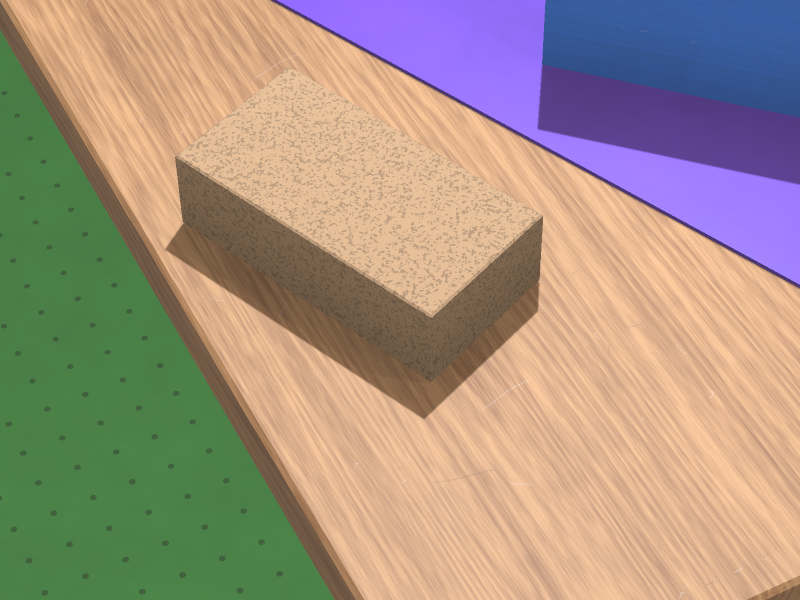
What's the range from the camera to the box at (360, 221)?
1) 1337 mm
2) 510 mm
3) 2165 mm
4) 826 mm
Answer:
4
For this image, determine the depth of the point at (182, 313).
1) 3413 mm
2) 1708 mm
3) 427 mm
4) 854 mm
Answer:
4
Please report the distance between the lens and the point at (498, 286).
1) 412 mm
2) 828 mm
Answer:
2
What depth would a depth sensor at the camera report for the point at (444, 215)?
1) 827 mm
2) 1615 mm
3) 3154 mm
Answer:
1
